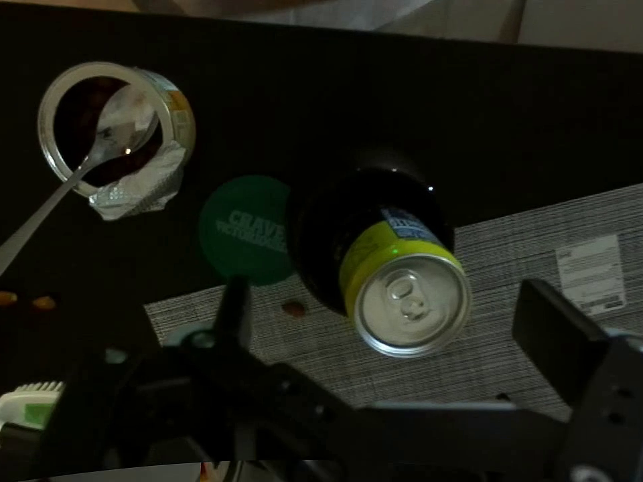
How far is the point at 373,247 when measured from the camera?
9.21 inches

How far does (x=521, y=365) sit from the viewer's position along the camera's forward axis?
0.414m

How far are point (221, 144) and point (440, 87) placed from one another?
165mm

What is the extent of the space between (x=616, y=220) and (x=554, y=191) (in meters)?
0.053

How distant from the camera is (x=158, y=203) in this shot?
0.347 m

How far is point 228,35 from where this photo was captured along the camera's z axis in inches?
13.64

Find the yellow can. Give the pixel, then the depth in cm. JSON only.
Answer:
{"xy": [412, 304], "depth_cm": 23.3}

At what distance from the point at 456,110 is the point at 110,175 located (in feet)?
0.808

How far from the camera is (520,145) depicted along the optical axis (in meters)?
0.371

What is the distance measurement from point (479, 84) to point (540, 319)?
10.04 inches

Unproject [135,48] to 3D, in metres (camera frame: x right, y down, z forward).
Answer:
(-0.134, -0.139, 0.348)

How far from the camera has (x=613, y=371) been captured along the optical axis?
103mm

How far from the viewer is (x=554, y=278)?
39.7 cm

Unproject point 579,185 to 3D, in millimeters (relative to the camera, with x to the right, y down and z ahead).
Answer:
(191, -41, 379)

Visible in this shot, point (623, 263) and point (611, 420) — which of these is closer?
point (611, 420)

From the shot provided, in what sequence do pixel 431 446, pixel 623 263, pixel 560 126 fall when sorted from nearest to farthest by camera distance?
pixel 431 446 → pixel 560 126 → pixel 623 263

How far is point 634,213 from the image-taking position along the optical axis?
0.386 metres

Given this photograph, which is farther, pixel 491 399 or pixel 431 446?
pixel 491 399

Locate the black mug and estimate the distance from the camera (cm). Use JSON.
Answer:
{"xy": [319, 231], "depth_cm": 27.8}
